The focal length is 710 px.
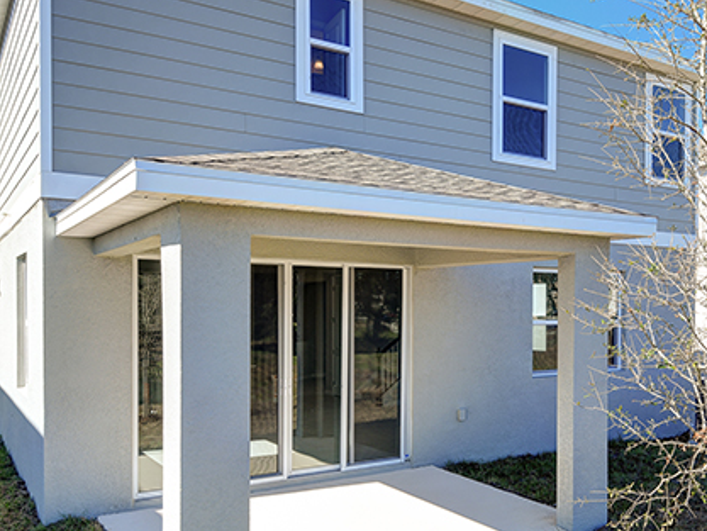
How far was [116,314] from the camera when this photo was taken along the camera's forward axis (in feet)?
24.0

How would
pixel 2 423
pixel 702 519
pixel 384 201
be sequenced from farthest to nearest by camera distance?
pixel 2 423 > pixel 702 519 > pixel 384 201

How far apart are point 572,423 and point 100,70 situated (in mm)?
5264

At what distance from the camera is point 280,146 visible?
7.92 meters

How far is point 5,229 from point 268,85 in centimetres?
442

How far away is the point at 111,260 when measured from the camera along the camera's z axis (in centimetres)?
736

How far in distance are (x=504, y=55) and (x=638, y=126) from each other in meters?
5.80

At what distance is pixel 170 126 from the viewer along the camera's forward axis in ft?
24.6

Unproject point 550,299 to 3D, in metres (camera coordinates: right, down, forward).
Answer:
(2.70, 0.46, 9.51)

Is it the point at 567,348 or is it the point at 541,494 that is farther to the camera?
the point at 541,494

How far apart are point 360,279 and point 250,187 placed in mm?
4036

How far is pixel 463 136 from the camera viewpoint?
29.1 ft

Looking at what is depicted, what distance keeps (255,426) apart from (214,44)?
155 inches

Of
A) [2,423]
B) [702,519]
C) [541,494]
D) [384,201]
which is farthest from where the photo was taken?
[2,423]

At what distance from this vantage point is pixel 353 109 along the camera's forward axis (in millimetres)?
8280

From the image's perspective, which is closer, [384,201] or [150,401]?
[384,201]

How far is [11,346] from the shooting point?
1026 cm

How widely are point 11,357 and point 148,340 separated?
11.3ft

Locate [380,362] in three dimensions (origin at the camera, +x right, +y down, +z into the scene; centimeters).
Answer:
(35, 116, 859)

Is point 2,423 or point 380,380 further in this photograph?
point 2,423

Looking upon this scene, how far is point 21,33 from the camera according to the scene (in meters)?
8.61

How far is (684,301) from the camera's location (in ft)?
11.2

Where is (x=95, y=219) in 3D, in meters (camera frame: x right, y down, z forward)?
(-1.86, -0.31, 6.03)
